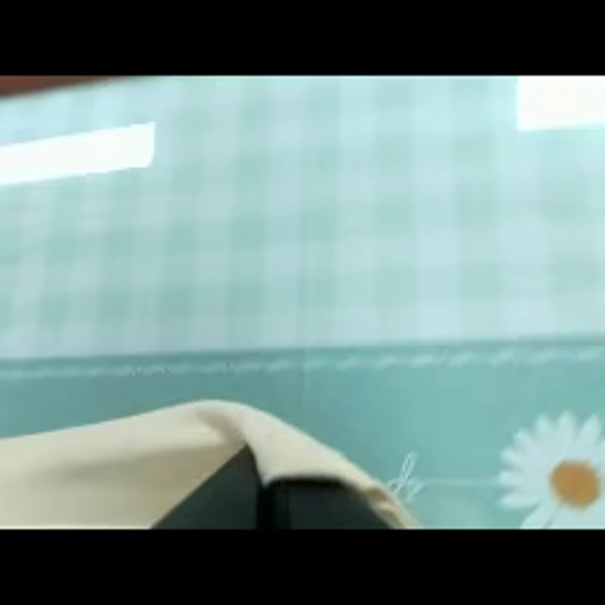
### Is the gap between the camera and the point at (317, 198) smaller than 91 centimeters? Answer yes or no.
yes

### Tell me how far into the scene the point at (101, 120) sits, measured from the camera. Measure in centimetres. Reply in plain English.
It's about 76.9 centimeters away.

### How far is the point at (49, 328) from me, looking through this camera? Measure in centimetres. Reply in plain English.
Estimated at 71.2 centimeters.

